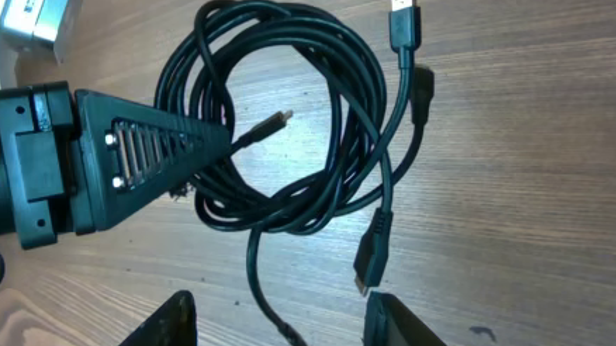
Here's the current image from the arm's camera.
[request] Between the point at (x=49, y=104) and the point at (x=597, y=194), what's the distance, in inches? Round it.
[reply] 13
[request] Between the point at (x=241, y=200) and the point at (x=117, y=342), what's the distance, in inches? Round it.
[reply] 18
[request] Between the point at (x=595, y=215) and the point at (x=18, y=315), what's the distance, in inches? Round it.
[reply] 33
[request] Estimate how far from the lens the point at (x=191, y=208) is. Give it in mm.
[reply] 556
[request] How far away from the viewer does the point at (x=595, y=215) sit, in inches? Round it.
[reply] 13
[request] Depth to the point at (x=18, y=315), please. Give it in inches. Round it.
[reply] 30
